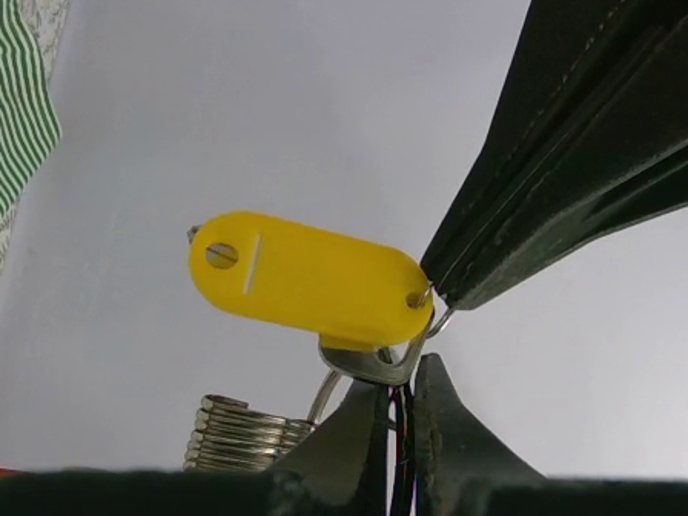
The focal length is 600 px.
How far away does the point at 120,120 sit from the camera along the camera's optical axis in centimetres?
71.7

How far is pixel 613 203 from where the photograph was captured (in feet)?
0.421

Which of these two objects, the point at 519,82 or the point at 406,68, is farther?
the point at 406,68

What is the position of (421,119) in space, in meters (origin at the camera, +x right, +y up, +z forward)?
(0.095, 0.169, 0.734)

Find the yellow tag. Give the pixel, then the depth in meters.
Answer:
(310,281), 0.114 meters

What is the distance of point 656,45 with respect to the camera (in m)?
0.106

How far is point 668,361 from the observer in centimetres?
73.5

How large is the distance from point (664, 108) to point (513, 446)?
68.6 centimetres

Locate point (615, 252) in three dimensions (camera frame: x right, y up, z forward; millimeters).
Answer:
(347, 7, 739)

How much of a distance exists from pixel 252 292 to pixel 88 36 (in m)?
0.716

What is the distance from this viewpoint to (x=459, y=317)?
72.4cm

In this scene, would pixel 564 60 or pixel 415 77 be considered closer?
pixel 564 60

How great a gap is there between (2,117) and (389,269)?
1.885 ft

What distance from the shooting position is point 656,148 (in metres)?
0.103

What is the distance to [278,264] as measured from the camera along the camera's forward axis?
113 millimetres

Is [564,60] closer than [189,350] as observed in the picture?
Yes

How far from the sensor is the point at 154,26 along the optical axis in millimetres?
726

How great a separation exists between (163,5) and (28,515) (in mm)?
781
